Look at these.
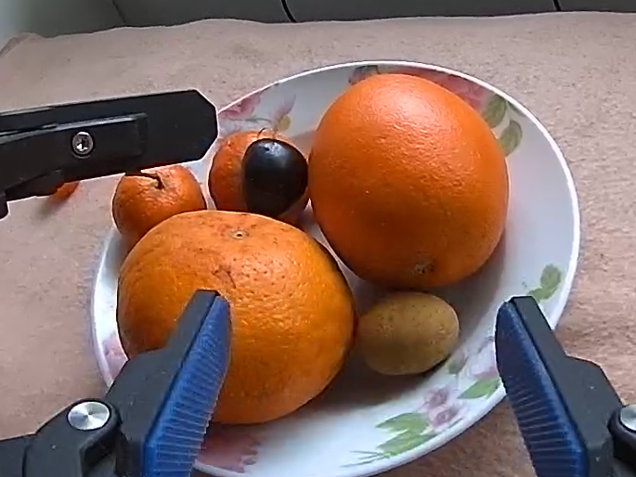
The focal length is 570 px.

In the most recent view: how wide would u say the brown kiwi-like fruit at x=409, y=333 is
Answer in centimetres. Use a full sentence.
The width across the brown kiwi-like fruit at x=409, y=333 works out to 3.0 centimetres.
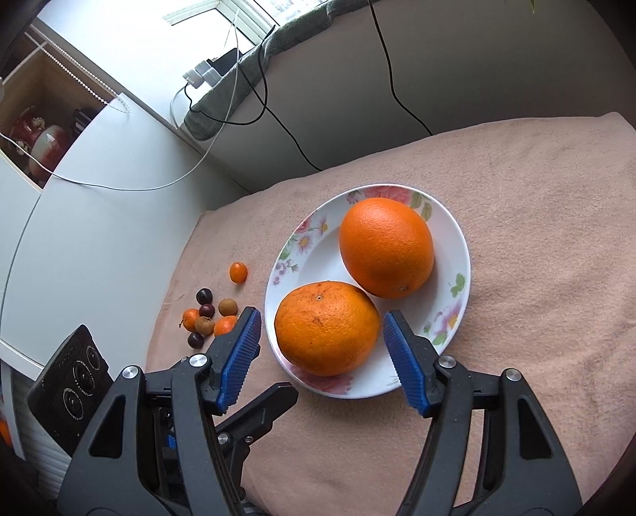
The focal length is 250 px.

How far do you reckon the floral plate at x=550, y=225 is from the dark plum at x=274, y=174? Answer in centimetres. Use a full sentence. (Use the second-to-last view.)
The distance of the floral plate at x=550, y=225 from the dark plum at x=274, y=174 is about 9.1 centimetres.
